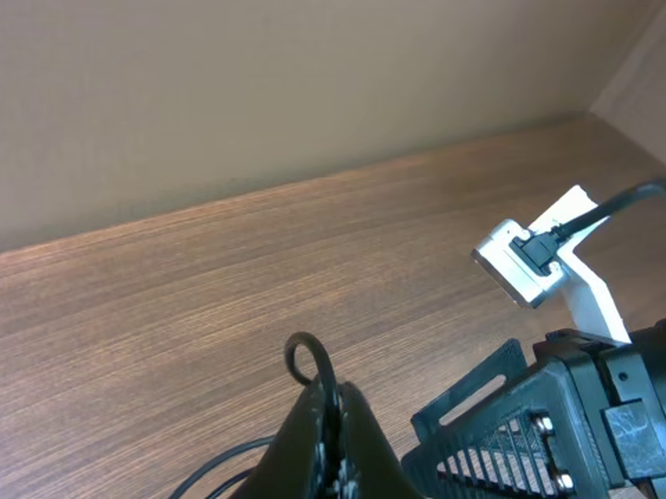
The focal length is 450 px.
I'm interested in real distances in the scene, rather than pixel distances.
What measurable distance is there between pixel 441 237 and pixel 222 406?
1.070 feet

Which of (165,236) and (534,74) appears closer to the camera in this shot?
(165,236)

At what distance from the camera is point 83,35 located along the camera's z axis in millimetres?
351

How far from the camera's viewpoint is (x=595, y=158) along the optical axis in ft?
2.436

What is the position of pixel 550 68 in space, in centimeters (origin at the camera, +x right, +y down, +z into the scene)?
(34.2, -28.5, 70.1)

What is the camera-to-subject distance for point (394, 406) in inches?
16.09

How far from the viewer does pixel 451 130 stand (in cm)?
69.2

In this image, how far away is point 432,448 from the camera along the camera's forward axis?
188 millimetres

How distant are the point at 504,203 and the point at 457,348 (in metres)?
0.260

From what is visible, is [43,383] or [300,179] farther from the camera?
[300,179]

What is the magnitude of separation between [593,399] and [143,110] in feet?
1.374

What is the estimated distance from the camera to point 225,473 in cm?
35.0

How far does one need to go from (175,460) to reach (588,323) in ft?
1.022

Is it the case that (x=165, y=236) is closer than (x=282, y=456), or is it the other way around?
(x=282, y=456)

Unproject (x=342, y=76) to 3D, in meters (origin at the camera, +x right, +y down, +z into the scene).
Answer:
(0.010, -0.196, 0.509)

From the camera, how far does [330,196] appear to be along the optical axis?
1.876 ft

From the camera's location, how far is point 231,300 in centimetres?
45.1
